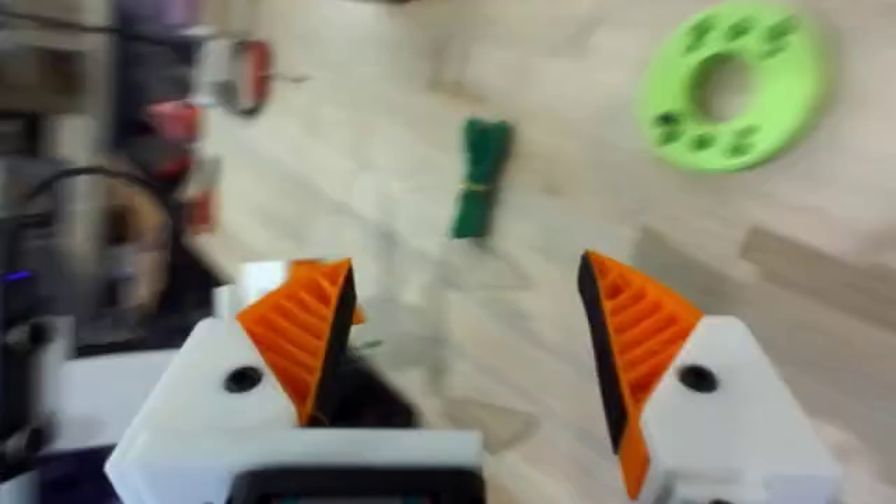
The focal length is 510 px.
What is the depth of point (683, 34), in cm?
29.0
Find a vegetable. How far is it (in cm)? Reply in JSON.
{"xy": [479, 198], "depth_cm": 41.4}
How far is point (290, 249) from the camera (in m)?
0.659
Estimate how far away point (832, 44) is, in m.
0.259
